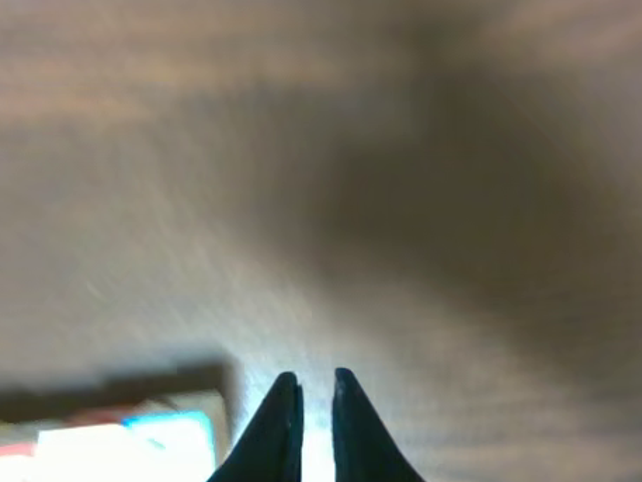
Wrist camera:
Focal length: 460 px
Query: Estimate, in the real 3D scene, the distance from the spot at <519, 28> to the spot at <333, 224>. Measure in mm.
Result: Around 122 millimetres.
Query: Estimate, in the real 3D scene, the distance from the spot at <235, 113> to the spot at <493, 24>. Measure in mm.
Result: Around 123 millimetres.
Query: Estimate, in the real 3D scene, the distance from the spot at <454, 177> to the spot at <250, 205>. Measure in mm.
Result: Around 89 millimetres.
